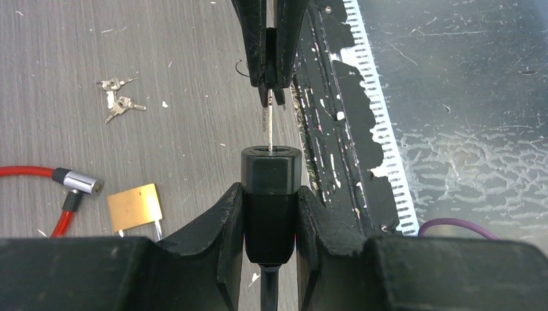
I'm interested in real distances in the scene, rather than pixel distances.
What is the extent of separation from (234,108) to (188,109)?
0.223ft

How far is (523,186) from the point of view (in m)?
0.43

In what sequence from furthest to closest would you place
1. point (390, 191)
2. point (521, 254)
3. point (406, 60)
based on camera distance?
point (406, 60) > point (390, 191) > point (521, 254)

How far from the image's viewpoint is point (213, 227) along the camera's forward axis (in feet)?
0.29

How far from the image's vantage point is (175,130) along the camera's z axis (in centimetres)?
41.9

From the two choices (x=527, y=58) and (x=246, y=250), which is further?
(x=527, y=58)

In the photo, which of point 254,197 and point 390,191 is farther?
point 390,191

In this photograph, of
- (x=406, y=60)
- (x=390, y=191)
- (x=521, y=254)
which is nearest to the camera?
(x=521, y=254)

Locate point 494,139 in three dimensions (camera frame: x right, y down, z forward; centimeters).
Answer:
(33.9, -2.4, 43.7)

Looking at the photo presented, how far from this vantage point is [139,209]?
0.38 meters

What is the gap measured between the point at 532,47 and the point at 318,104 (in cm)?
37.1

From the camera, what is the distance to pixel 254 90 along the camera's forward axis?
436 millimetres

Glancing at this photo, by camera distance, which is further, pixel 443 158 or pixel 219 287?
pixel 443 158

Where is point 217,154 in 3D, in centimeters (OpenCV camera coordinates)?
(-8.2, -0.1, 41.6)

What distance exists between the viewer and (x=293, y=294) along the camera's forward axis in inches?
15.27

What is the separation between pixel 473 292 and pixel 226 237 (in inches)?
2.51

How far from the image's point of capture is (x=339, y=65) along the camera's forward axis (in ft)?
1.47

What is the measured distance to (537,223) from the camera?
41.7 centimetres

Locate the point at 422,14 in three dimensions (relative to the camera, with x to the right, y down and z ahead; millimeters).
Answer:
(245, -232, 471)

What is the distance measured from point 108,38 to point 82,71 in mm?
66

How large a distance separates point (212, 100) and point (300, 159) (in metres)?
0.34

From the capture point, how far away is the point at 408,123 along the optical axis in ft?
1.43

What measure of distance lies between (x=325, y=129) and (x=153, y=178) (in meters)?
0.26
